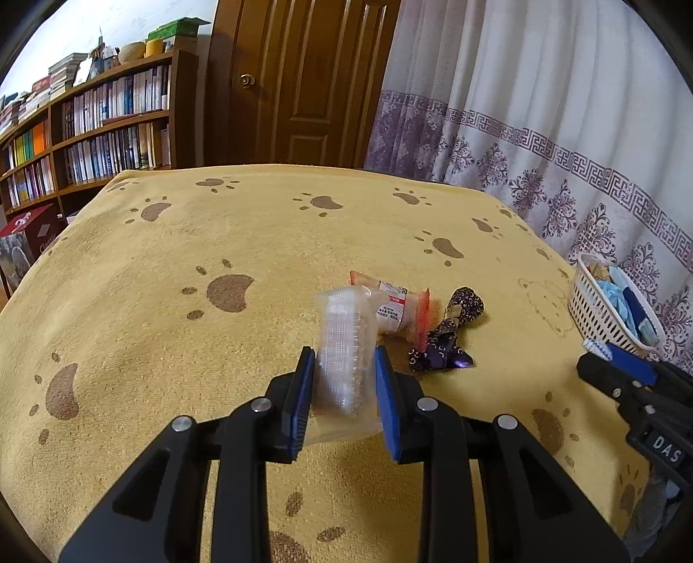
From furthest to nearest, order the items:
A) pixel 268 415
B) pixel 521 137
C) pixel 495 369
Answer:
pixel 521 137, pixel 495 369, pixel 268 415

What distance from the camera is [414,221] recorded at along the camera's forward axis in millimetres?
345

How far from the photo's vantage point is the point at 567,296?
0.285 metres

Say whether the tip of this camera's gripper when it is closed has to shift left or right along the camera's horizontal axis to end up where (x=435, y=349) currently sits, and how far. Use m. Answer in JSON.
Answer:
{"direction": "right", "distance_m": 0.060}

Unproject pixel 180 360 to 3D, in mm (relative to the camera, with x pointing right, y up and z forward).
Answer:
(-107, -49, 145)

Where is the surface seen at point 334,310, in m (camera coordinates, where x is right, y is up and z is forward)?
(-0.005, -0.012, 0.127)

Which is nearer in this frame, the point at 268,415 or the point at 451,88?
the point at 268,415

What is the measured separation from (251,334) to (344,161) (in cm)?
124.4

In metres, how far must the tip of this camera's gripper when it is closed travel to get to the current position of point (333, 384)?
0.025

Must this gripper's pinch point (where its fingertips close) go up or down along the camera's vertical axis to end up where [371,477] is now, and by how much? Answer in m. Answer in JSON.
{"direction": "down", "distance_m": 0.069}

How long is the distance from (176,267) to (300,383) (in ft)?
0.595

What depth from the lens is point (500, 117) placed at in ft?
1.748

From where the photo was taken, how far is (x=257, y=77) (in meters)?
0.874

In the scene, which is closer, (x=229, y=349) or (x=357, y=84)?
(x=229, y=349)

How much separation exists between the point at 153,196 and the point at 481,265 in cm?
43.4

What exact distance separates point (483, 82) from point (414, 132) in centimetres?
36.2

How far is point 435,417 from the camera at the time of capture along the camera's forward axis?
0.070 m

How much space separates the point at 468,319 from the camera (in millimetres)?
197

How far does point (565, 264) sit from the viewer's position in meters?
0.360

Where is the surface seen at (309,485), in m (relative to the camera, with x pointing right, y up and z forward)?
(-0.018, -0.104, 0.109)

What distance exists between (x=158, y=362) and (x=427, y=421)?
16.2cm

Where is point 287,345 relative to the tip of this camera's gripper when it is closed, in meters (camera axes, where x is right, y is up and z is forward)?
(-0.038, -0.006, 0.044)

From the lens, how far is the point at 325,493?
0.351 feet

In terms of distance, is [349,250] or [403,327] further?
[349,250]

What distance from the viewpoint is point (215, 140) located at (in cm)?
103.4

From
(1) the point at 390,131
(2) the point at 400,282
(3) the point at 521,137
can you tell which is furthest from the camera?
(1) the point at 390,131

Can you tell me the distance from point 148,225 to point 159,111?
0.944 meters
